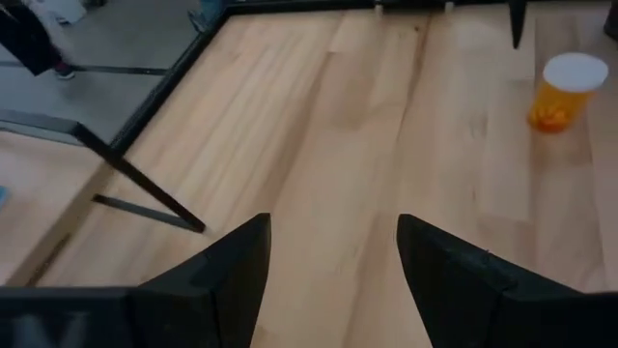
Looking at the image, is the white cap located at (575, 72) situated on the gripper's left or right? right
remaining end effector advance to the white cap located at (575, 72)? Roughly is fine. 20 cm
